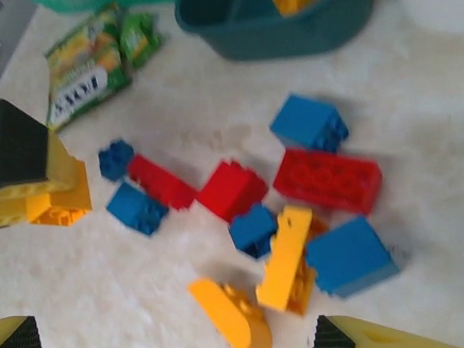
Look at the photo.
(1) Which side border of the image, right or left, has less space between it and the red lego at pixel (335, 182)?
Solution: right
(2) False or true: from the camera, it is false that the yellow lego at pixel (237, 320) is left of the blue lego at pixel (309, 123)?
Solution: false
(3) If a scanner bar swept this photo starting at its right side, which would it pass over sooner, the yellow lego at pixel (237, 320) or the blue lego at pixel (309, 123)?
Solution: the blue lego
